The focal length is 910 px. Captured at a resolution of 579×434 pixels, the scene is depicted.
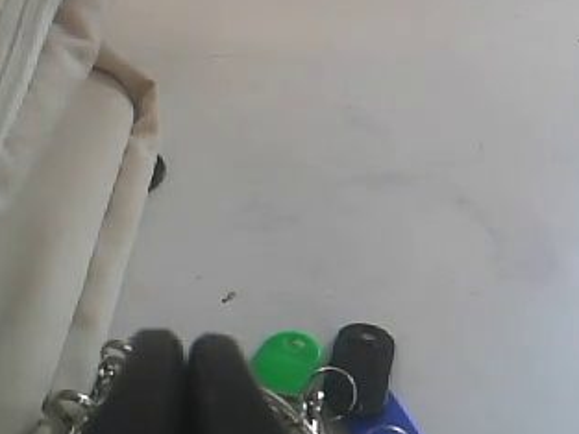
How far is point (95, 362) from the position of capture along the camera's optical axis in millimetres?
300

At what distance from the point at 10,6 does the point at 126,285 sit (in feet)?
0.453

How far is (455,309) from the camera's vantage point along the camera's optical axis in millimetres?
345

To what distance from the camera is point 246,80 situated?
18.30 inches

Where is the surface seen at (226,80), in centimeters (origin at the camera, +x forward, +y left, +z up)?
(46.4, 3.2, 7.0)

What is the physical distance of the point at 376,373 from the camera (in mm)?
312

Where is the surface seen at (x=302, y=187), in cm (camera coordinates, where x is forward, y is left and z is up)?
(39.8, -0.6, 1.3)

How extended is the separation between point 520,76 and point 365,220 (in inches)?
5.83

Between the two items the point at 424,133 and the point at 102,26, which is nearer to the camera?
the point at 102,26

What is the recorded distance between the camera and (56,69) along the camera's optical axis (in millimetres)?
251

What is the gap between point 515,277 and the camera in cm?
36.0

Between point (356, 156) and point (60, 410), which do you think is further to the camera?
point (356, 156)

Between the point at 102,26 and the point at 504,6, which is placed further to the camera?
the point at 504,6

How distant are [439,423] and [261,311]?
0.241 ft

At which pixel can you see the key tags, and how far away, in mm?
(374, 421), 300 mm

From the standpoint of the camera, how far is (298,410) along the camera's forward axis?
0.300m

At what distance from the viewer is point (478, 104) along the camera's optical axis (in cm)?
45.4

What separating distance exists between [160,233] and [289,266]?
5.5 centimetres
